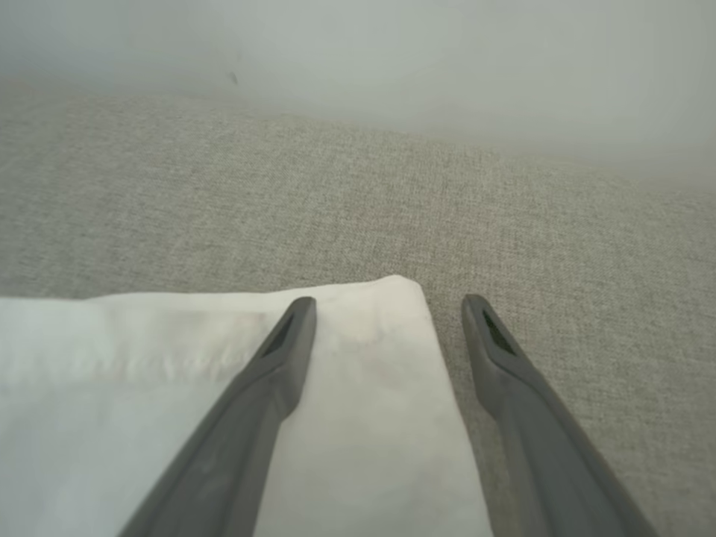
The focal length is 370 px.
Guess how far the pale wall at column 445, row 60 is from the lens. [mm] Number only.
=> 280
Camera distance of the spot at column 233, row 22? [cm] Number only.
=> 29.4
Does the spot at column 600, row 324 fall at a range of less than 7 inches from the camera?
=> Yep.
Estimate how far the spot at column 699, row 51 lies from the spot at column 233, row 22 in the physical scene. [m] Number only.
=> 0.349
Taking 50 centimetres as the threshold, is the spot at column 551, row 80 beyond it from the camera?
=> Nope.
